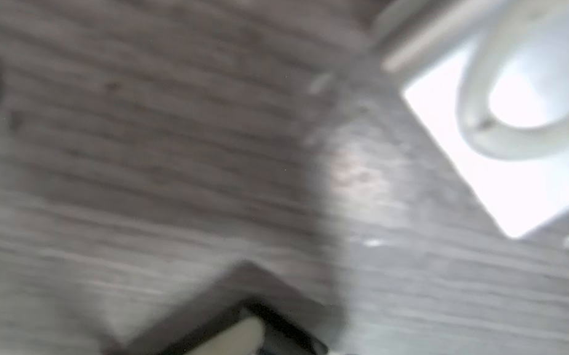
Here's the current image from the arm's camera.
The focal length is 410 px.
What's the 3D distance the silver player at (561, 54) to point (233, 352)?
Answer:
6.5 centimetres
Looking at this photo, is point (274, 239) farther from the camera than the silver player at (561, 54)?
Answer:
yes
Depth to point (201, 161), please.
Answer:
6.1 centimetres
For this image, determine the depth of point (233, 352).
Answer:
7.7 centimetres
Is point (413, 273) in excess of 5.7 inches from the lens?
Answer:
no
